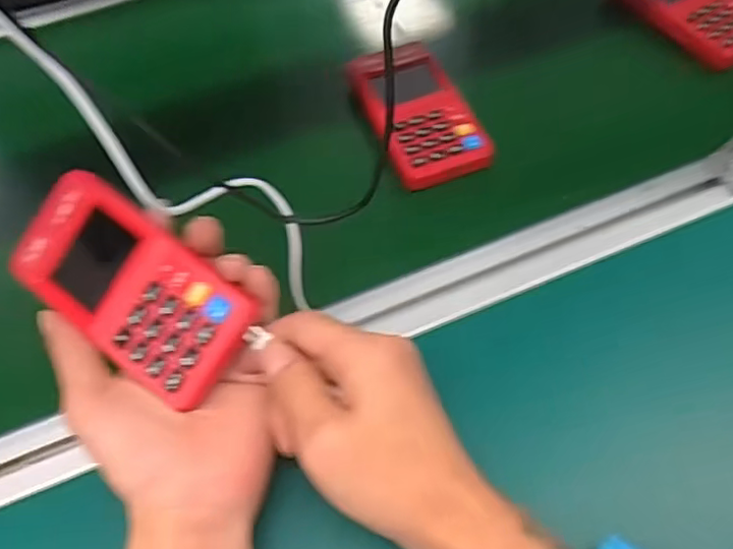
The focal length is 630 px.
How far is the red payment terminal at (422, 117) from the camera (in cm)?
48.5
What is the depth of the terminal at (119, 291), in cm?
33.5
